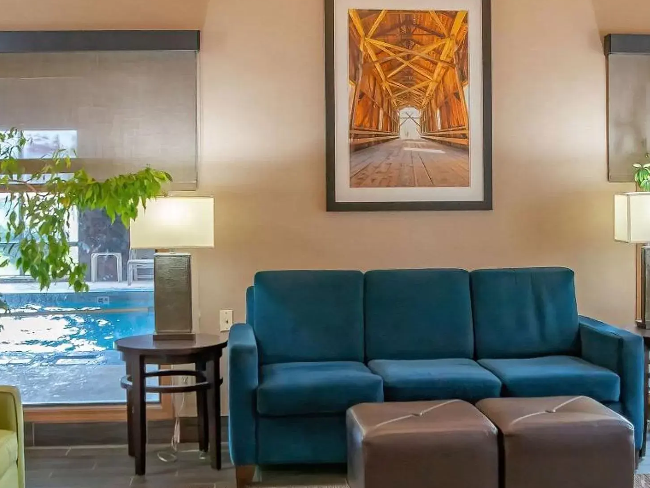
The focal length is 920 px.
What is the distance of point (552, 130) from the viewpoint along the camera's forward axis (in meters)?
5.29

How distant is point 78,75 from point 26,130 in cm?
42

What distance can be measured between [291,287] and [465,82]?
5.08 feet

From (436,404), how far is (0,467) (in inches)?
66.1

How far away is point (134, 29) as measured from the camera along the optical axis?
199 inches

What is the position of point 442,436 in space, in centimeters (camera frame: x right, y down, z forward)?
(43, 71, 341)

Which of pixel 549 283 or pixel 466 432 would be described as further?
pixel 549 283

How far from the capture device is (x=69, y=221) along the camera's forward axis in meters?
5.15

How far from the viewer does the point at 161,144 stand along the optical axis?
5.09 m

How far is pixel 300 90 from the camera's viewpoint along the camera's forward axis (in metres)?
5.16

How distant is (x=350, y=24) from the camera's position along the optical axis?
16.8 ft

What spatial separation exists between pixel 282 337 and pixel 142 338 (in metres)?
0.71

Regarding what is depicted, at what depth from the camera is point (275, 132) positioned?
516 centimetres

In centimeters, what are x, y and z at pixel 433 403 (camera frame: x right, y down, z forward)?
(45, 65, 380)

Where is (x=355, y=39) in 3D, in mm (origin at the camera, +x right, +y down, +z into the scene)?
(170, -1151, 5140)

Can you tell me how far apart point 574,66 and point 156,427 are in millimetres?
3147

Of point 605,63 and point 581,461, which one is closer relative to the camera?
point 581,461

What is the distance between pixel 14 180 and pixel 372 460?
273 cm

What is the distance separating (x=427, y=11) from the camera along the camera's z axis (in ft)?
16.9

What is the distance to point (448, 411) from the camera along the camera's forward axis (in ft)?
12.0
